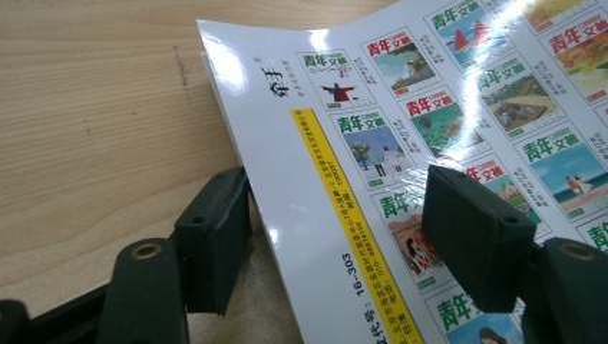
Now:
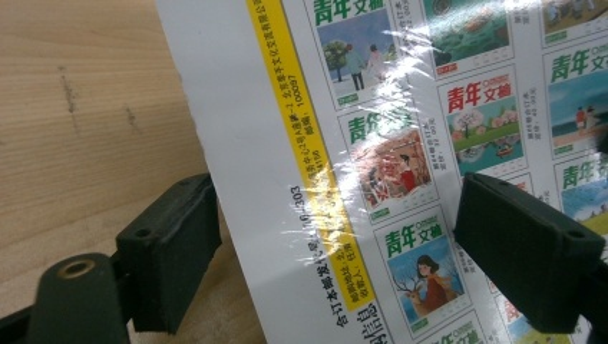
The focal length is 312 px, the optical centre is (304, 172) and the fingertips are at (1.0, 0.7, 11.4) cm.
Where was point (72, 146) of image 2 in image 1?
[186, 116]
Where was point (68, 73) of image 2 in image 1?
[180, 52]
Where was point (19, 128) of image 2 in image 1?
[146, 100]
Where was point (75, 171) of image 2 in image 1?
[189, 137]
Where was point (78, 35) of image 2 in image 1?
[187, 17]
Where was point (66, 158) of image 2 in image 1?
[182, 126]
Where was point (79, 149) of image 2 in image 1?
[192, 118]
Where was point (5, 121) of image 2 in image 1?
[136, 94]
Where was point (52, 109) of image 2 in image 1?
[170, 83]
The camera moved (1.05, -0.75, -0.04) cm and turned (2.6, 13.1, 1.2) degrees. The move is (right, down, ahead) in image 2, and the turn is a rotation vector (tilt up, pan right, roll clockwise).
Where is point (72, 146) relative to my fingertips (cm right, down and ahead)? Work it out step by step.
Same point in image 1: (186, 116)
Lens distortion: small, but the point shifts too little to triangulate reliably
Estimated depth ≈ 12.5 cm
Right of the camera = (x − centre x) × depth ÷ focal length = (72 − 304) × 12.5 ÷ 312 = -9.3 cm
Down from the camera = (y − centre y) × depth ÷ focal length = (146 − 172) × 12.5 ÷ 312 = -1.0 cm
Offset = (right, down, depth) − fingertips = (-9.3, -1.0, 12.5) − (1.0, 0.7, 11.4) = (-10.3, -1.7, 1.1) cm
Between the fingers? no
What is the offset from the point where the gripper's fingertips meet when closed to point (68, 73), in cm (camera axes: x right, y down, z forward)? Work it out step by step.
Same point in image 1: (180, 52)
Lens distortion: small, but the point shifts too little to triangulate reliably
Estimated depth ≈ 14.3 cm
Right of the camera ≈ -11.0 cm
Down from the camera ≈ -4.6 cm
Offset = (right, down, depth) − fingertips = (-11.0, -4.6, 14.3) − (1.0, 0.7, 11.4) = (-12.0, -5.3, 2.9) cm
Between the fingers? no
